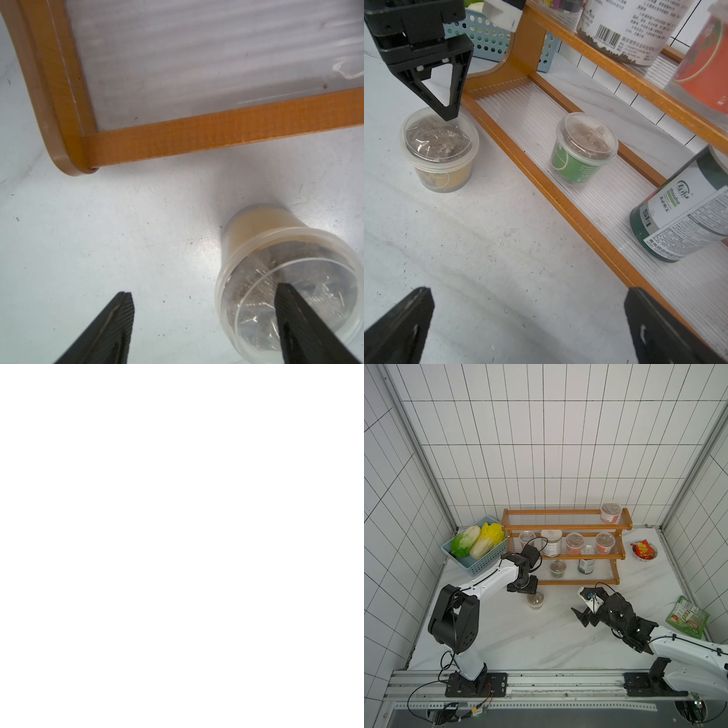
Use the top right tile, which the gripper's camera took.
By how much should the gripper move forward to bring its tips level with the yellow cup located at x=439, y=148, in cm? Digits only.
14
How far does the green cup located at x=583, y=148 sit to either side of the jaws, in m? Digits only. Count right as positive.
0.06
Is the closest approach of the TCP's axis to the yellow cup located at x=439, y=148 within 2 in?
Nope.
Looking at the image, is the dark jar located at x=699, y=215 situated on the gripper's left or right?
right
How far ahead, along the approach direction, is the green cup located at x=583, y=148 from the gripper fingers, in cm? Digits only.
17
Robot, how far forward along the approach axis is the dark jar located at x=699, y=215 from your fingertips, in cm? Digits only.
10
